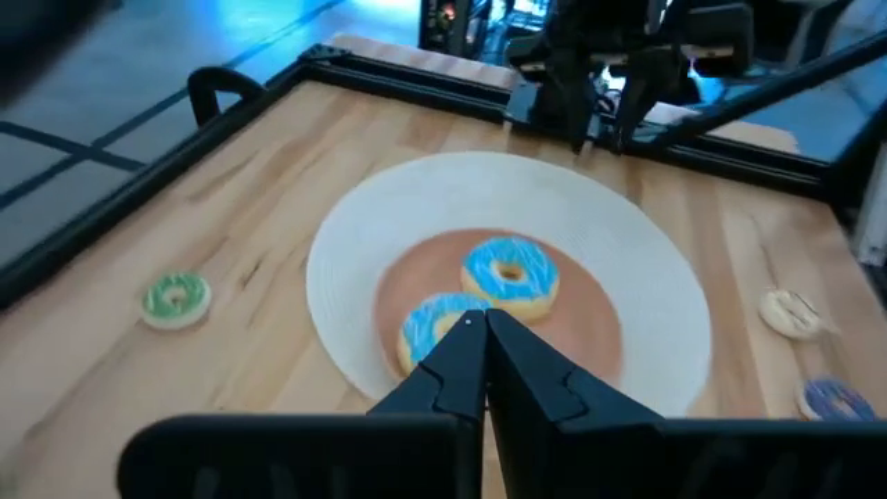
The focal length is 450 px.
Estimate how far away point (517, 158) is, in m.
0.57
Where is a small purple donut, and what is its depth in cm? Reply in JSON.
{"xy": [833, 399], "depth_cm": 34.0}
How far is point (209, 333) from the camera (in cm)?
34.4
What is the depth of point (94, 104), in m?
2.17
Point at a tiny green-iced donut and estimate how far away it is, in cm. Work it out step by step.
Pixel: (176, 298)
Opposite edges: (143, 300), (209, 300)
Span in pixels = 209 − 143 = 66 px
Real span ≈ 4.8 cm
Depth = focal length × real span ÷ span in pixels = 450 × 4.8 ÷ 66 = 32.7 cm
